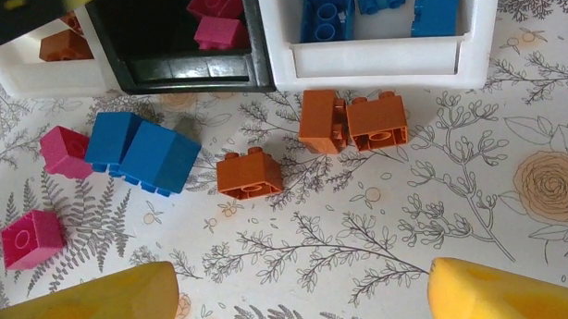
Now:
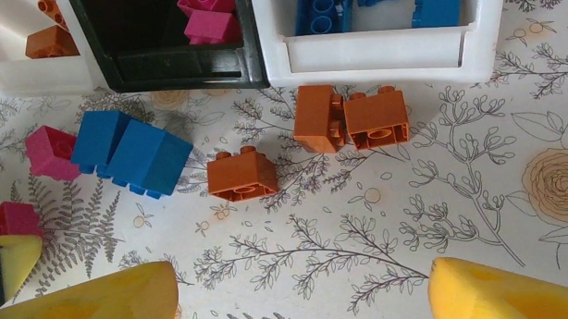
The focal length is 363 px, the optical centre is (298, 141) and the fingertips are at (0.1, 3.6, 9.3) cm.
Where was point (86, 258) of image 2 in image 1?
[98, 253]
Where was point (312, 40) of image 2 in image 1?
[317, 47]
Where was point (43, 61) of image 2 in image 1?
[57, 64]
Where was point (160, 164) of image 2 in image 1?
[170, 163]
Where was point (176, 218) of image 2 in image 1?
[185, 215]
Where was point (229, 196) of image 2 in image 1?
[237, 194]
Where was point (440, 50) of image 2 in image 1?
[437, 58]
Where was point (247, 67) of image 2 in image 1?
[255, 71]
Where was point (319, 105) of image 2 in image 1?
[323, 108]
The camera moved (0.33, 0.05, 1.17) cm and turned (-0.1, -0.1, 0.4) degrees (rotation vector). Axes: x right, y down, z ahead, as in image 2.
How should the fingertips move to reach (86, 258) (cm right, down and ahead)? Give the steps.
Same point in image 1: (98, 253)
Lens distortion: small
Corrected for the turn = (98, 253) rotated by (0.1, 0.1, -0.4) degrees = (100, 254)
Shift in x = 100 - 86 = 14 px
Pixels from centre = 100 - 298 = -198 px
Depth = (focal length * move right - pixels from centre * move ahead) / shift = (363 * 0.33 - (-198) * 1.17) / 14 = (119.79 - (-231.66)) / 14 = 351.45 / 14 = 25.1 cm
Right of the camera ≈ -14.9 cm
Down from the camera ≈ 8.2 cm
From the fingertips = (right, down, depth) - fingertips = (-14.9, 8.2, 25.1) - (0.1, 3.6, 9.3) = (-15.0, 4.6, 15.8) cm
Is that point where the fingertips would close? no
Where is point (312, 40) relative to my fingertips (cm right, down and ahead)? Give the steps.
Same point in image 1: (317, 47)
Lens distortion: small
Corrected for the turn = (317, 47) rotated by (0.1, 0.1, -0.4) degrees = (317, 46)
Shift in y = 46 - 40 = 6 px, too small to triangulate
Depth by eye ≈ 19.7 cm
Right of the camera = (x - centre x) * depth / focal length = (312 - 298) * 19.7 / 363 = 0.8 cm
Down from the camera = (y - centre y) * depth / focal length = (40 - 141) * 19.7 / 363 = -5.5 cm
From the fingertips = (right, down, depth) - fingertips = (0.8, -5.5, 19.7) - (0.1, 3.6, 9.3) = (0.7, -9.1, 10.4) cm
Is that point where the fingertips would close? no
